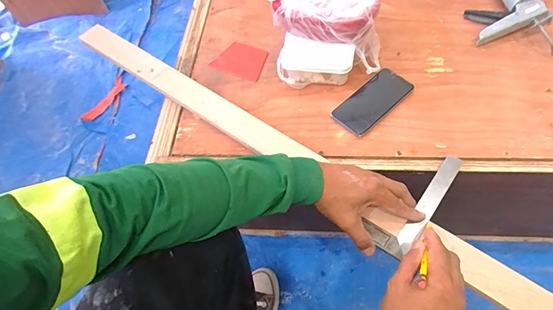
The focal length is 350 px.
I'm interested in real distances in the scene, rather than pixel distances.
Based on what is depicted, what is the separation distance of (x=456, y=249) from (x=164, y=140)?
1.682 feet

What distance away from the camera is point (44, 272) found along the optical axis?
277mm

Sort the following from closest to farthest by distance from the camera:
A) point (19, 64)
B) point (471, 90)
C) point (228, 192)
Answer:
point (228, 192) → point (471, 90) → point (19, 64)

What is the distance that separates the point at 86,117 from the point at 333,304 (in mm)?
916

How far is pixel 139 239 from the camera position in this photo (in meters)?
0.36

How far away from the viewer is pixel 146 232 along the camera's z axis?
35.9cm

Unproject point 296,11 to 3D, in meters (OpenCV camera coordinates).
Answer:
(0.037, -0.250, 0.613)

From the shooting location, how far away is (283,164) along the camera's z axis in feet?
1.45

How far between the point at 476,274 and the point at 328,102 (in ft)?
1.20

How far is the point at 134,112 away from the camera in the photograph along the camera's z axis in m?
1.13

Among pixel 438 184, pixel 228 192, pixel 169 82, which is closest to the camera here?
pixel 228 192

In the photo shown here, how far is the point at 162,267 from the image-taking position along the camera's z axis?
0.42 metres

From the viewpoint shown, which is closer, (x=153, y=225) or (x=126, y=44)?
(x=153, y=225)

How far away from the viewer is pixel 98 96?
118.9 cm

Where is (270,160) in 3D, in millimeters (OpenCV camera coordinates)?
(-6, 7, 451)

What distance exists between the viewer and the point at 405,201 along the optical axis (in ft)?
1.63

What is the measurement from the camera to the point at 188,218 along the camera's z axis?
1.245 feet

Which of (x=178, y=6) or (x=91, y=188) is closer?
(x=91, y=188)

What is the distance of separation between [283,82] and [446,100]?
30.5cm

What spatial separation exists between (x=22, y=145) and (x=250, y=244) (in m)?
0.77

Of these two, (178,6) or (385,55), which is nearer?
(385,55)

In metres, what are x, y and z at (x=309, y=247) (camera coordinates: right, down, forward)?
(0.083, 0.230, 0.848)

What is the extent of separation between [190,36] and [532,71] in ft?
2.23
